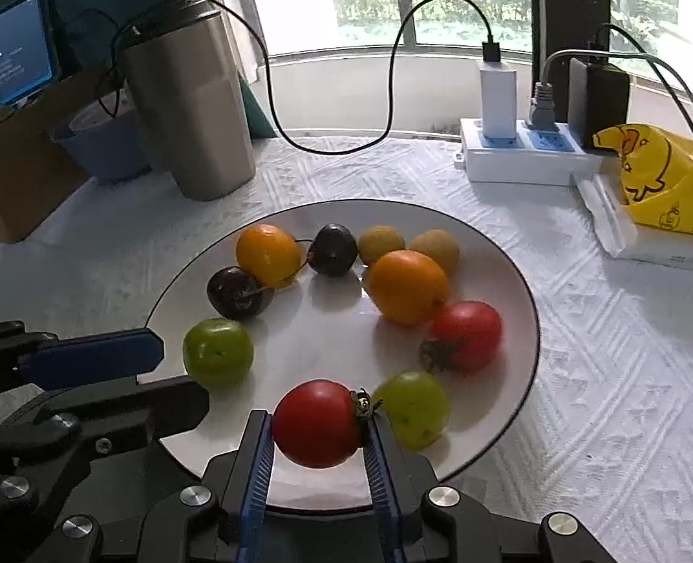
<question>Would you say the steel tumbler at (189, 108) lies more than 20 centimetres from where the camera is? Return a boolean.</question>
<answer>True</answer>
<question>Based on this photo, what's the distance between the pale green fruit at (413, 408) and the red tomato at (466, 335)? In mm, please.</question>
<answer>37 millimetres</answer>
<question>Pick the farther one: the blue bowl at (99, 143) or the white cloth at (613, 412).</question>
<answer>The blue bowl</answer>
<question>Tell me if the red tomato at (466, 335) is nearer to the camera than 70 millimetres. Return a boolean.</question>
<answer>False</answer>
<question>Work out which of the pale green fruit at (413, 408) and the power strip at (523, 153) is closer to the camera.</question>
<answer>The pale green fruit</answer>
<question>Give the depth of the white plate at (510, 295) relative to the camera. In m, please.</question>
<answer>0.167 metres</answer>
